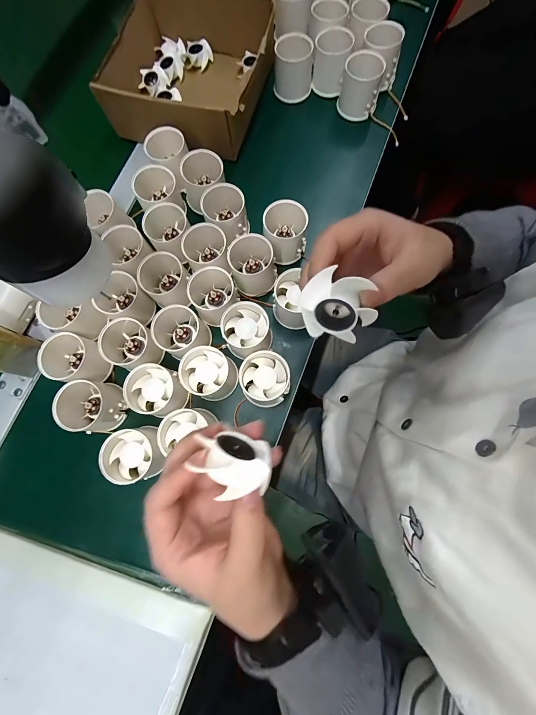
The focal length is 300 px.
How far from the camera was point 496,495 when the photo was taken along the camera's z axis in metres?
0.19

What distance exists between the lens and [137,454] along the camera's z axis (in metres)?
0.30

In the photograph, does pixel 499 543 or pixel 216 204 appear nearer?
pixel 499 543

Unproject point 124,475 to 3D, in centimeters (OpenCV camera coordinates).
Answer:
(-14.4, 11.8, 29.8)

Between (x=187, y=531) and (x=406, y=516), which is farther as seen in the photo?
(x=406, y=516)

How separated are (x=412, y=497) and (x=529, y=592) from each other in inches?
3.15

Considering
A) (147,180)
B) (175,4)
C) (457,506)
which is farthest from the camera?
(175,4)

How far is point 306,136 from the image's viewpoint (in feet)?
1.53

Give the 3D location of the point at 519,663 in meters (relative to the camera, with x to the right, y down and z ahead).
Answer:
(0.130, 0.158, 0.154)

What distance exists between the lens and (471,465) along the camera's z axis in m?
0.21

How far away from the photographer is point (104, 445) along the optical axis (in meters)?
0.29

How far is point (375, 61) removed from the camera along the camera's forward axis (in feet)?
1.26

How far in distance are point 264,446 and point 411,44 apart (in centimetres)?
70.6

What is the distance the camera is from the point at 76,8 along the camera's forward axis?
0.91 metres

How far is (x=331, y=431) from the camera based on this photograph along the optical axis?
0.45 metres

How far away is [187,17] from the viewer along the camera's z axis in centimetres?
42.7

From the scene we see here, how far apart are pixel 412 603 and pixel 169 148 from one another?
54.3cm

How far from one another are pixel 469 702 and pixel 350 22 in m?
0.69

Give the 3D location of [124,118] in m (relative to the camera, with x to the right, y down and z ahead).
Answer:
(-0.191, -0.318, 0.397)

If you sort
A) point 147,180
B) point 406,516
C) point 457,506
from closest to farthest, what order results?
point 457,506, point 406,516, point 147,180

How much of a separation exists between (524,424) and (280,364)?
20.1 cm

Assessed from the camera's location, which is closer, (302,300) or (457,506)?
(302,300)

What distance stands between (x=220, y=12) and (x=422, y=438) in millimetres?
598
